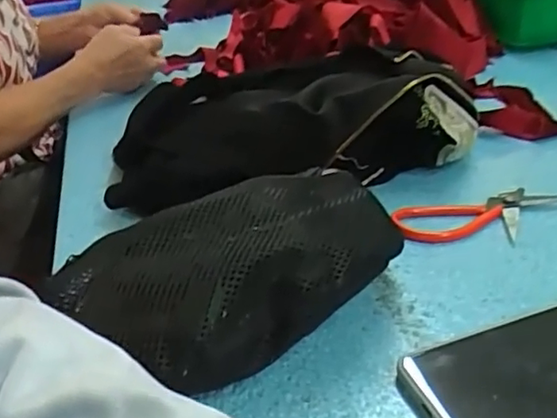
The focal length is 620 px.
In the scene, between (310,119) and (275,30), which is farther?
(275,30)

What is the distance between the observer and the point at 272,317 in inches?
13.68

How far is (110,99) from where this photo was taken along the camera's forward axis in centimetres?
78.1

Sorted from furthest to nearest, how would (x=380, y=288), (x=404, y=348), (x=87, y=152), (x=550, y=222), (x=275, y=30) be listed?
(x=275, y=30)
(x=87, y=152)
(x=550, y=222)
(x=380, y=288)
(x=404, y=348)

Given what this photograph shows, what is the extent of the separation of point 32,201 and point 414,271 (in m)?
0.54

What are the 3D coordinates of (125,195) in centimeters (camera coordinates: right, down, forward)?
(-13.8, -1.2, 54.7)

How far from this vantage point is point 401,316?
42.4 cm

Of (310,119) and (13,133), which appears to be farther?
(13,133)

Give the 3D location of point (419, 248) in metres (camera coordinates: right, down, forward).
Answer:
(0.110, 0.031, 0.488)

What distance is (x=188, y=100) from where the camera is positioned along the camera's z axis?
1.941ft

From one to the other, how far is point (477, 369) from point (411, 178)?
9.71 inches

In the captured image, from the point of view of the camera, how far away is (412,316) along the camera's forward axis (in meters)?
0.42

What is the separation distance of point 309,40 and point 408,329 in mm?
403

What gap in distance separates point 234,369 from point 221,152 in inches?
9.38

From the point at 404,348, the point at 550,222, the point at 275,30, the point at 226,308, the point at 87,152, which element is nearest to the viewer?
the point at 226,308

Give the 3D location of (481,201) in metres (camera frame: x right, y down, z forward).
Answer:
(0.174, -0.006, 0.538)

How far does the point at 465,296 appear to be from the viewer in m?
0.44

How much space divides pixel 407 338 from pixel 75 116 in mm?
498

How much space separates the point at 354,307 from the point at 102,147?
0.37 m

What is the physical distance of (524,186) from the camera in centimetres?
54.6

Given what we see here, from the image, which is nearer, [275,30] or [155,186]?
[155,186]

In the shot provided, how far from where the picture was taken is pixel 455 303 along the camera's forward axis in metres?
0.43

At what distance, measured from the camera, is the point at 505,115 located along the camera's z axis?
0.64 meters
